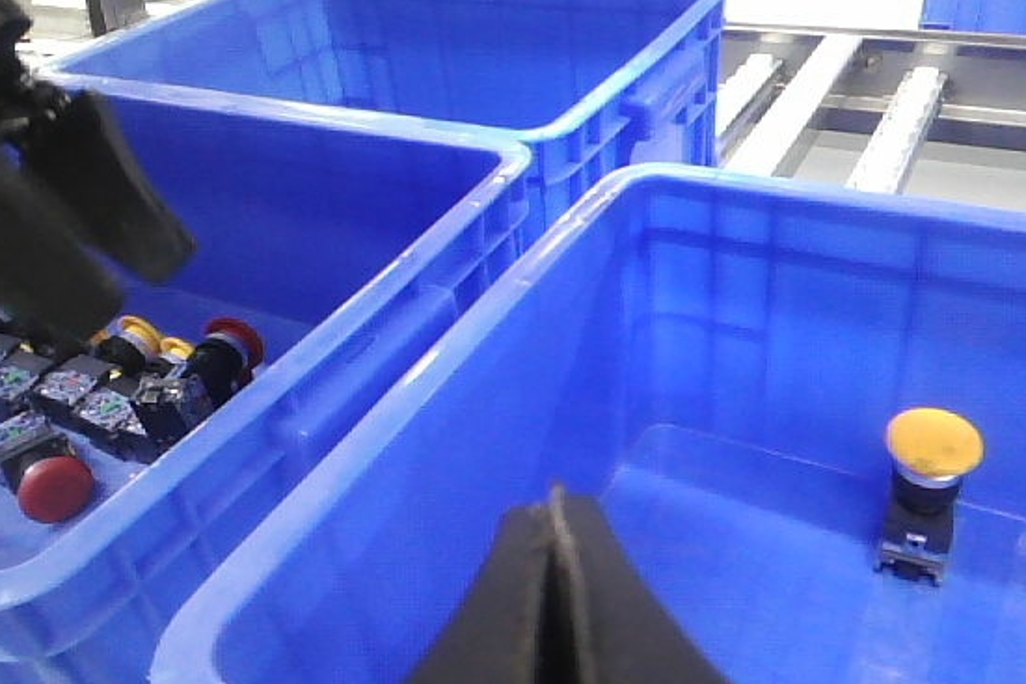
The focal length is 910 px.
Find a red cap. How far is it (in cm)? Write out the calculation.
Pixel: (58, 485)
Edges: (48, 460), (63, 519)
Apparent size = sqrt((63 - 48)**2 + (519 - 460)**2) = 61 px
Physical size ~ 3.4 cm
Distance = focal length * physical size / apparent size = 910 * 3.4 / 61 = 50.7 cm
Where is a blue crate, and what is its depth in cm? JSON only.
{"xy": [708, 345], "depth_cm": 48.1}
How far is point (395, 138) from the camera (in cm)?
50.4
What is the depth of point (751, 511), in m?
0.471
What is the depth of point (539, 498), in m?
0.416
